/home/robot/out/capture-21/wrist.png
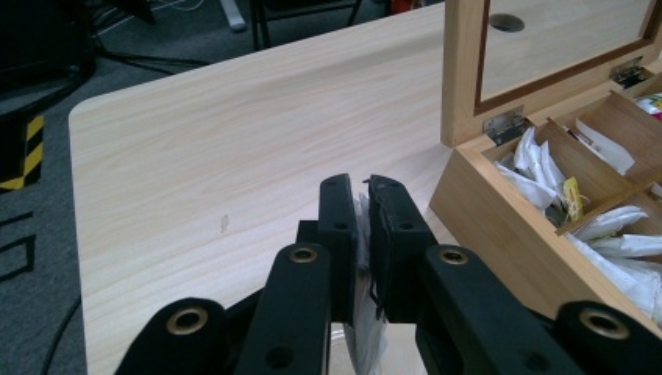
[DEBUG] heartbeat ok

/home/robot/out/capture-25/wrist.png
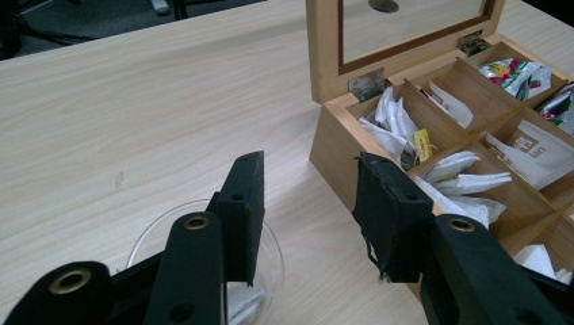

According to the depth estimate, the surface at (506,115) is 9.3in from the camera.
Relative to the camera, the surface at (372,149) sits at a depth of 8.0in.
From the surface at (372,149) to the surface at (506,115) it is 5.0in.
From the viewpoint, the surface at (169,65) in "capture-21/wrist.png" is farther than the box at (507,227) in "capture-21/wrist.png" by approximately 48.9in.
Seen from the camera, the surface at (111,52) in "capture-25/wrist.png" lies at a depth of 14.2in.
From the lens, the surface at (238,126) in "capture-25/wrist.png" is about 12.0in away.
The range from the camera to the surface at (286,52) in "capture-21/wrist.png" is 16.9in.
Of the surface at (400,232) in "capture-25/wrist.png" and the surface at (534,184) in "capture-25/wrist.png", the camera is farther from the surface at (534,184) in "capture-25/wrist.png".
